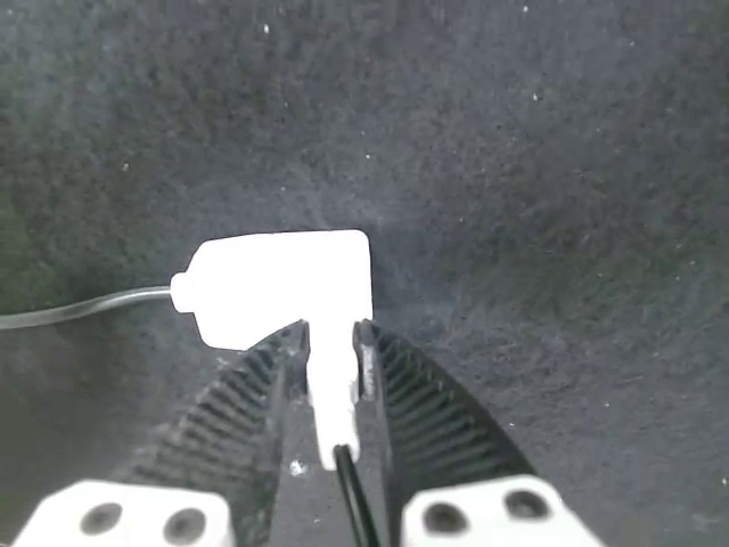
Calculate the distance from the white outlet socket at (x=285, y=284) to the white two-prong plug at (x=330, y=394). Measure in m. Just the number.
0.032
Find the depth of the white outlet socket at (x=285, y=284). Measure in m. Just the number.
0.137
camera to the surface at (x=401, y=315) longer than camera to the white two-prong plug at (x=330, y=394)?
yes
